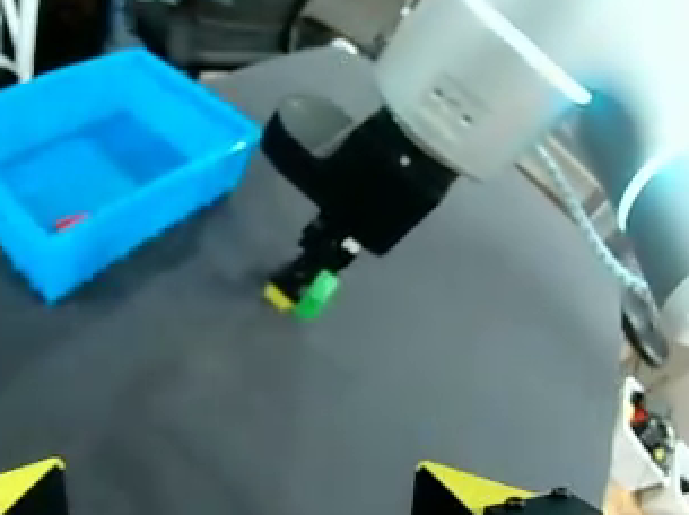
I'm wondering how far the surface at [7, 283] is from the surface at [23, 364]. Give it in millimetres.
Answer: 69 millimetres
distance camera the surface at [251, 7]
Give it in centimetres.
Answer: 125.7 centimetres
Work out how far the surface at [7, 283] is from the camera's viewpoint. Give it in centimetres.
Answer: 27.6 centimetres
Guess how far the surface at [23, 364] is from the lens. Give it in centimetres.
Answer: 24.7 centimetres
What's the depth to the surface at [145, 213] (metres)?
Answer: 0.324 metres
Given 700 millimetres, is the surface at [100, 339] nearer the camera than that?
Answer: yes
